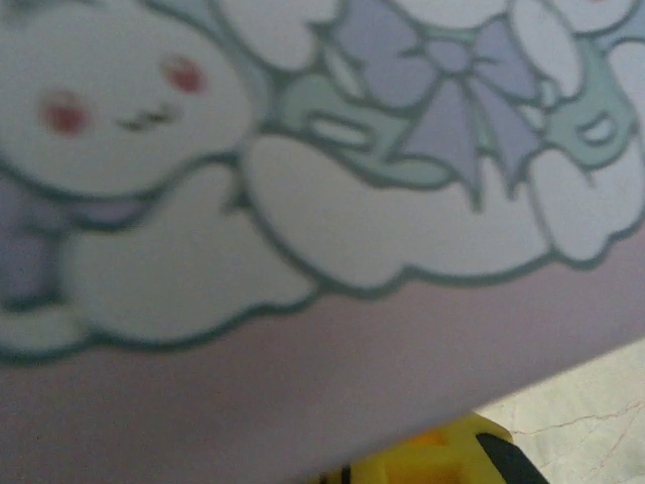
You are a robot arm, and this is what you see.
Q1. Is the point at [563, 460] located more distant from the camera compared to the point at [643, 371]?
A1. nope

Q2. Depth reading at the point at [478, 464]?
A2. 5.6 centimeters.

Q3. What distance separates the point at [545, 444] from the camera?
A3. Estimated at 13.3 centimeters.

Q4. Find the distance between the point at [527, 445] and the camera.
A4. Close to 12.9 centimeters.

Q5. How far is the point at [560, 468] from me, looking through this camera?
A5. About 13.4 centimeters.

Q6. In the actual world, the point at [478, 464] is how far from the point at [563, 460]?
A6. ~11.0 centimeters

